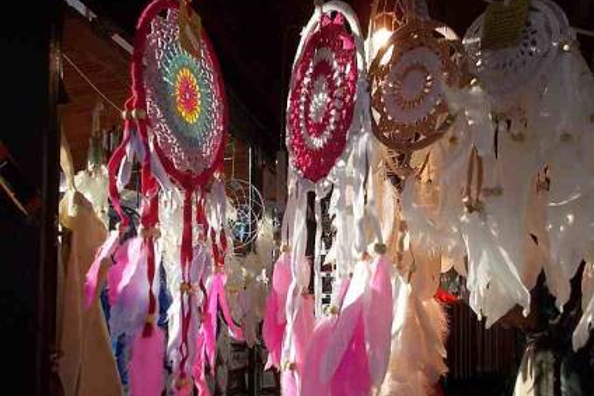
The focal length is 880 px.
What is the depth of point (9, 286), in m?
0.853
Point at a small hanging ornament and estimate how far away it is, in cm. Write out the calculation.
Position in the image: (413, 86)
Opposite edges: (398, 151), (429, 20)
Apparent span = √((429 - 398)² + (151 - 20)²) = 135 px
True span ≈ 14.3 cm
Distance = focal length · true span / apparent span = 880 · 14.3 / 135 = 93.2 cm
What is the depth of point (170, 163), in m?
0.905
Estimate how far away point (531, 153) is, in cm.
89.7
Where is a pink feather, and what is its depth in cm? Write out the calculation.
Position in the image: (378, 319)
Opposite edges: (377, 386), (381, 255)
Apparent span = √((381 - 377)² + (386 - 255)²) = 131 px
True span ≈ 12.6 cm
Distance = focal length · true span / apparent span = 880 · 12.6 / 131 = 84.6 cm
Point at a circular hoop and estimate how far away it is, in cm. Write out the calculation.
Position in the image: (180, 95)
Opposite edges: (154, 0), (202, 185)
Apparent span = √((202 - 154)² + (185 - 0)²) = 191 px
True span ≈ 20.1 cm
Distance = focal length · true span / apparent span = 880 · 20.1 / 191 = 92.6 cm
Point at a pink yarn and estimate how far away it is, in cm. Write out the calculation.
Position in the image: (336, 97)
Opposite edges: (310, 179), (338, 13)
Apparent span = √((338 - 310)² + (179 - 13)²) = 168 px
True span ≈ 18.1 cm
Distance = focal length · true span / apparent span = 880 · 18.1 / 168 = 94.8 cm
